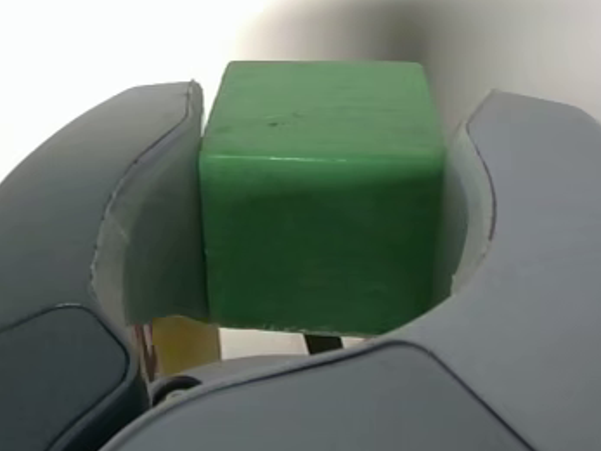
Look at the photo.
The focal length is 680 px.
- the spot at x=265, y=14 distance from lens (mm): 260
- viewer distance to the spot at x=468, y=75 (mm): 274
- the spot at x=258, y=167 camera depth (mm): 103
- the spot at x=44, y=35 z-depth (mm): 264
